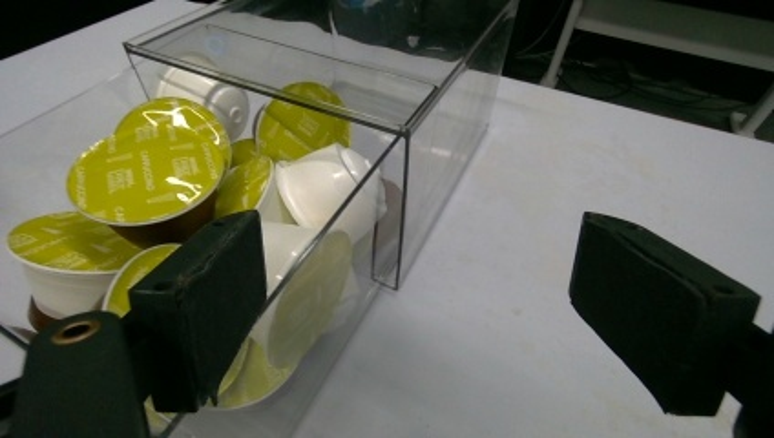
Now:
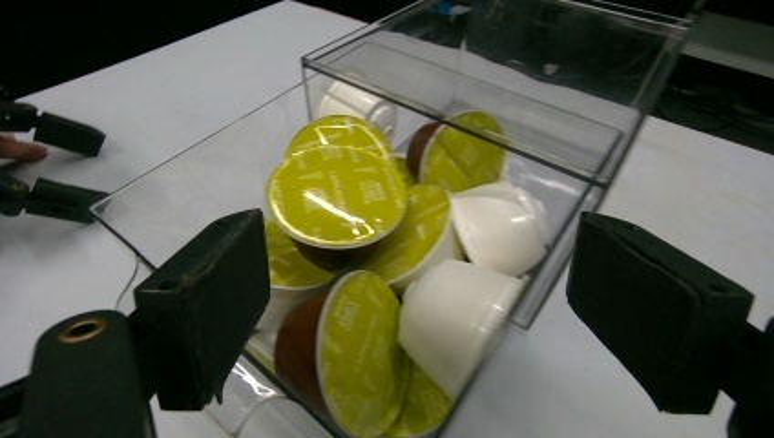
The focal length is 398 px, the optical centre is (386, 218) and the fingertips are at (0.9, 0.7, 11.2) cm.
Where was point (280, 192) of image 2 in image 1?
[82, 177]
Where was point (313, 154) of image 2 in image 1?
[126, 137]
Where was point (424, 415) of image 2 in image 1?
[264, 380]
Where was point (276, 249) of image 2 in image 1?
[98, 238]
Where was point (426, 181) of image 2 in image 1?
[261, 154]
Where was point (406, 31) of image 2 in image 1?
[255, 13]
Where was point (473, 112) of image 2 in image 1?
[305, 82]
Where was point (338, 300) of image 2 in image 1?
[133, 273]
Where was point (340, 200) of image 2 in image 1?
[148, 178]
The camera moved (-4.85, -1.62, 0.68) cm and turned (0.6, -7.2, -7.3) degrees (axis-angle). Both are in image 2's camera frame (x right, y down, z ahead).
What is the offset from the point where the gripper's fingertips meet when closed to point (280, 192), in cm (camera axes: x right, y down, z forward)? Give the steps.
Same point in image 1: (82, 177)
Lens distortion: small
Corrected for the turn = (82, 177) rotated by (-0.6, 7.2, 7.3) degrees = (161, 152)
Shift in x = 161 - 280 = -119 px
Pixels from centre = 161 - 386 = -225 px
Depth = (focal length * move right - pixels from centre * move ahead) / shift = (398 * (-4.85) - (-225) * 0.68) / (-119) = (-1930.3 - (-153)) / (-119) = -1777.3 / (-119) = 14.9 cm
Right of the camera = (x - centre x) * depth / focal length = (280 - 386) * 14.9 / 398 = -4.0 cm
Down from the camera = (y - centre y) * depth / focal length = (192 - 218) * 14.9 / 398 = -1.0 cm
Offset = (right, down, depth) - fingertips = (-4.0, -1.0, 14.9) - (0.9, 0.7, 11.2) = (-4.9, -1.7, 3.7) cm
If I closed now, would that point be between the fingertips? no
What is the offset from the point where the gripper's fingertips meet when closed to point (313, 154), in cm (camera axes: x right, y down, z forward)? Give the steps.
Same point in image 1: (126, 137)
Lens distortion: small
Corrected for the turn = (126, 137) rotated by (-0.6, 7.2, 7.3) degrees = (204, 120)
Shift in x = 204 - 313 = -109 px
Pixels from centre = 204 - 386 = -182 px
Depth = (focal length * move right - pixels from centre * move ahead) / shift = (398 * (-4.85) - (-182) * 0.68) / (-109) = (-1930.3 - (-123.76)) / (-109) = -1806.54 / (-109) = 16.6 cm
Right of the camera = (x - centre x) * depth / focal length = (313 - 386) * 16.6 / 398 = -3.0 cm
Down from the camera = (y - centre y) * depth / focal length = (154 - 218) * 16.6 / 398 = -2.7 cm
Offset = (right, down, depth) - fingertips = (-3.0, -2.7, 16.6) - (0.9, 0.7, 11.2) = (-3.9, -3.4, 5.4) cm
If I closed now, would that point be between the fingertips? no
